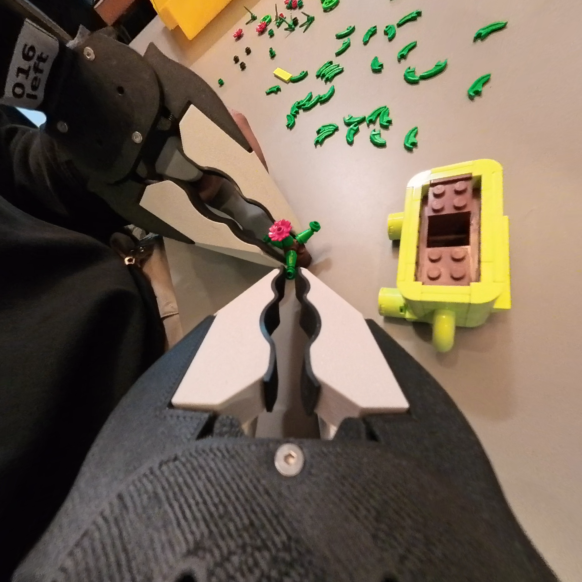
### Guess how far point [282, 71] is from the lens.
Approximately 0.265 meters.

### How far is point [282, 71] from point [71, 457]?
My estimate is 0.389 meters.

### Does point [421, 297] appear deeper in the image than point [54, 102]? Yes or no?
No

